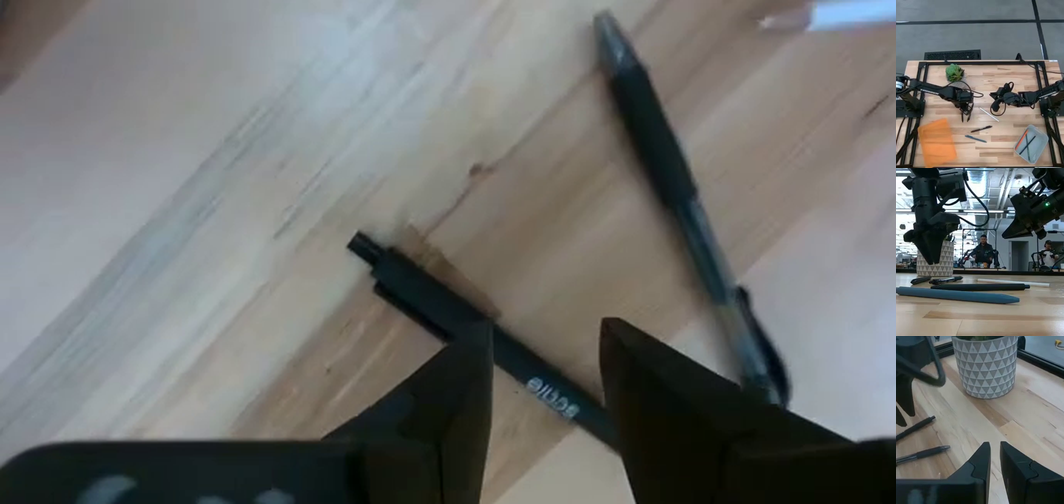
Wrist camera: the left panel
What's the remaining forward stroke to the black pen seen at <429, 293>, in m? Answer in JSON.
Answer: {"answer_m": 0.031}
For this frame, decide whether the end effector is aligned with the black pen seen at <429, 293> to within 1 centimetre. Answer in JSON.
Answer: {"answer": false}
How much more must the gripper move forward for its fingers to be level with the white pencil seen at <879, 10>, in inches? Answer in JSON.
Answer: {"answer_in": 2.2}
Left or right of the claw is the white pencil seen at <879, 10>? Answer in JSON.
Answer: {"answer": "right"}
